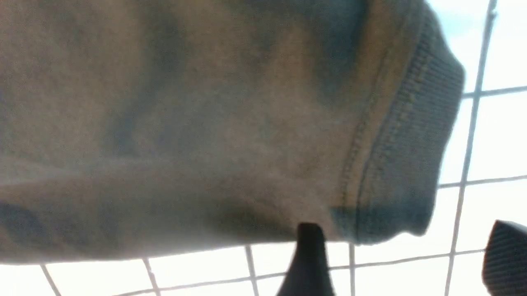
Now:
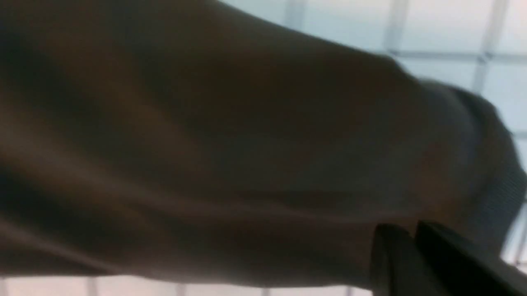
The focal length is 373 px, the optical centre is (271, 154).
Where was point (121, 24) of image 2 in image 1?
out of view
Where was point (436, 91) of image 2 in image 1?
out of view
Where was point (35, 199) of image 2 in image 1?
out of view
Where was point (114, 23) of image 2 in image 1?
out of view
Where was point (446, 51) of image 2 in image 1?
out of view
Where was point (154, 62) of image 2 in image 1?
out of view
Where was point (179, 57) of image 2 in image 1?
out of view
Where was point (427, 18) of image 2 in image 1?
out of view
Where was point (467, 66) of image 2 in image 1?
out of view
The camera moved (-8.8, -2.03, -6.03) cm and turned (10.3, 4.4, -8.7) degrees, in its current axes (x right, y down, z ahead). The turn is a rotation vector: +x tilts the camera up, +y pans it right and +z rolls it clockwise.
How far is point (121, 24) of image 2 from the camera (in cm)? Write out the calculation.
In image 1: out of view, so can't triangulate
Depth ≈ 16.2 cm
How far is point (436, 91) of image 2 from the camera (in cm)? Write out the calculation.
In image 1: out of view, so can't triangulate
Depth ≈ 17.9 cm
